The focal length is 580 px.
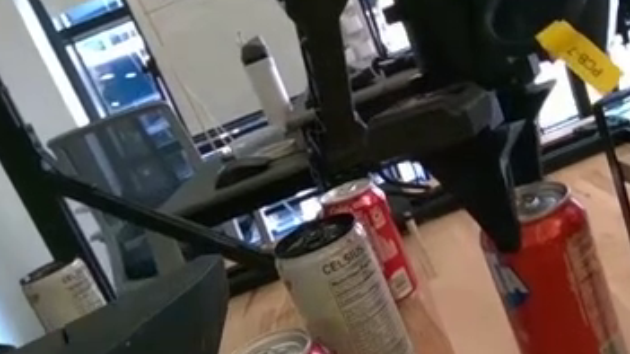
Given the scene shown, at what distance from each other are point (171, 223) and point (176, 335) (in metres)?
0.74

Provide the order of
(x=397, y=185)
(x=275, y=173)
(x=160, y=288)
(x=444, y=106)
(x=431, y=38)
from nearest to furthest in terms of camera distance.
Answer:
(x=160, y=288) → (x=444, y=106) → (x=431, y=38) → (x=397, y=185) → (x=275, y=173)

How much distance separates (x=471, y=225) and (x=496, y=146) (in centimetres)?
41.0

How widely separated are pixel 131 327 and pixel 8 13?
3.88 m

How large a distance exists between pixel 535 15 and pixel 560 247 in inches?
5.00

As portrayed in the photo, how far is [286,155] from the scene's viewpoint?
126.6 centimetres

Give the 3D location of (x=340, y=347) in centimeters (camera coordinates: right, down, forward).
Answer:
(1.6, 10.0, 34.2)

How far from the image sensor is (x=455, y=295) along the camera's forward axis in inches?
21.37

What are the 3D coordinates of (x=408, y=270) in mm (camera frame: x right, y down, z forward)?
(94, 93, 574)

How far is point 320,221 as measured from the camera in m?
0.38

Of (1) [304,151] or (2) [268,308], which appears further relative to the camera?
(1) [304,151]

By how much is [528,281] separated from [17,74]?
371.2cm

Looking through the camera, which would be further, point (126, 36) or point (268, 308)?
point (126, 36)

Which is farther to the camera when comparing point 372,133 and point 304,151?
point 304,151

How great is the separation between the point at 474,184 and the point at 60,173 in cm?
57.5

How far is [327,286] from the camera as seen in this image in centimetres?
33.4

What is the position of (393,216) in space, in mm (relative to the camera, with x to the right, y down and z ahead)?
(106, 52, 764)

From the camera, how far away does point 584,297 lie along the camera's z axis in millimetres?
320

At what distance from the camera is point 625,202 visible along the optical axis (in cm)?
30.0

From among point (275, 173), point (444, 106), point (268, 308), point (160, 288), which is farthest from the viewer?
point (275, 173)

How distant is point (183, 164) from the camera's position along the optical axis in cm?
263.5

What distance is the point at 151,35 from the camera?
3.53 meters

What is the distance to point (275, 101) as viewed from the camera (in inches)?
66.09
